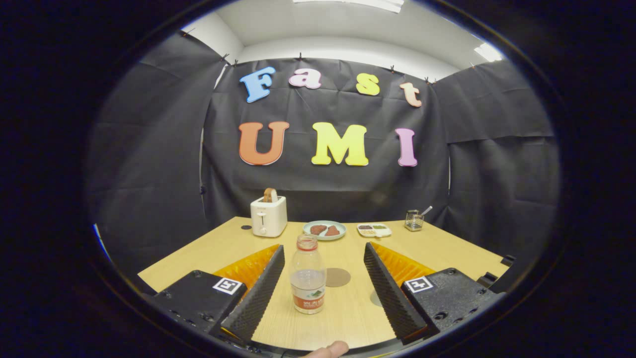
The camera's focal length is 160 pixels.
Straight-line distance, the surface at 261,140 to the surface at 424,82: 153.1 cm.
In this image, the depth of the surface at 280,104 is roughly 88.6 cm.
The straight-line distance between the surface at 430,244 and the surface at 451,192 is 76.2 cm.
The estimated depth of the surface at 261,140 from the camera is 87.5 cm.
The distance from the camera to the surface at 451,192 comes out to 97.1 cm.
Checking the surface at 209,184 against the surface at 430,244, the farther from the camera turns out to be the surface at 209,184.
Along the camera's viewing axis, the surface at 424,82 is 98.1 cm out.
